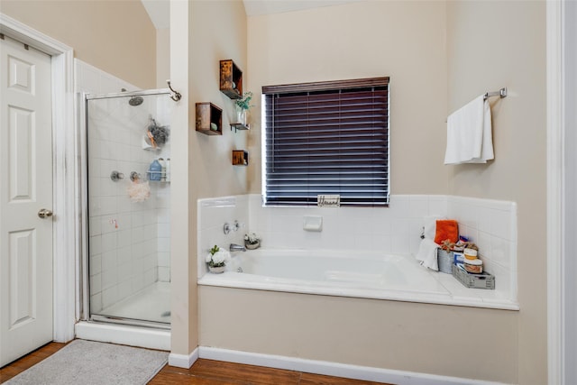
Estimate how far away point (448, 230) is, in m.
1.891
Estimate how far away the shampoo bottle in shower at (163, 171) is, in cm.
221.3
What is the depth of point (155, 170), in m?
2.205
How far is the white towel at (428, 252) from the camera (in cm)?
186.4
